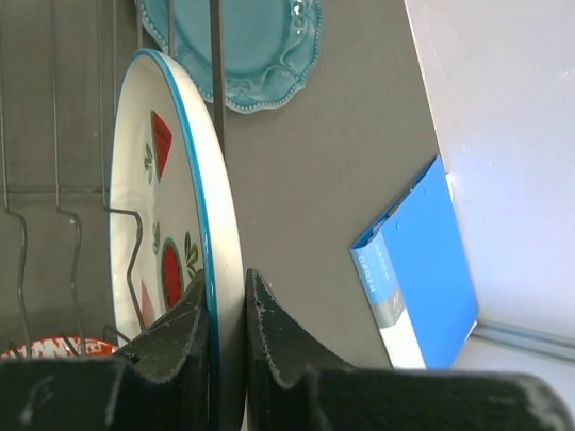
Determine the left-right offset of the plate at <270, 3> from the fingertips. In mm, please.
Close to 33 mm to the right.
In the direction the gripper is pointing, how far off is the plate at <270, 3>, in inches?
13.1 in.
